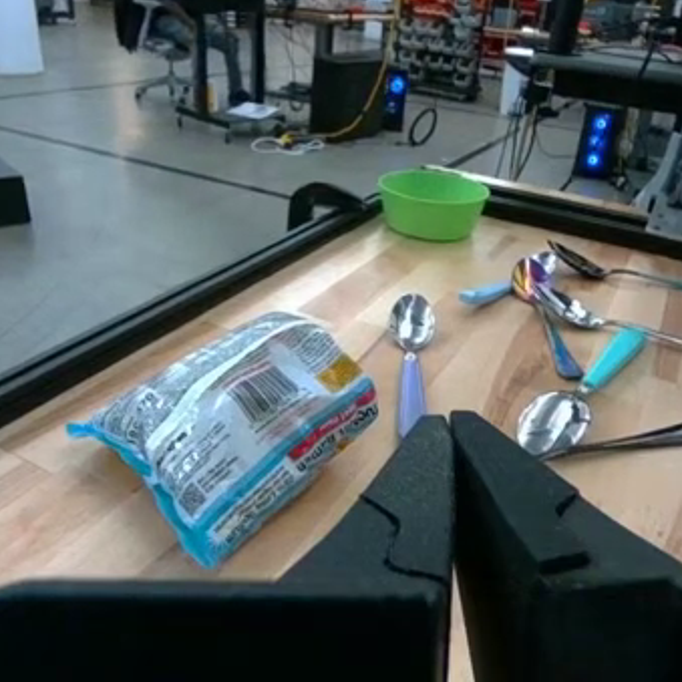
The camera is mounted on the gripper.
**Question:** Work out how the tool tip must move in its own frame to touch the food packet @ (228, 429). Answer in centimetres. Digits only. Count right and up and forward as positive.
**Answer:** [-8.1, -8.9, 16.4]

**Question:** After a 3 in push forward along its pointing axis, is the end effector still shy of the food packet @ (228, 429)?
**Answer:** yes

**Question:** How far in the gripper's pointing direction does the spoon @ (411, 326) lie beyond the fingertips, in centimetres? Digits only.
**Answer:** 36.0

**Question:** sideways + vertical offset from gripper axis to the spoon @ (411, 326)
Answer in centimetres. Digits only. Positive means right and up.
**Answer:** [0.9, -11.1]

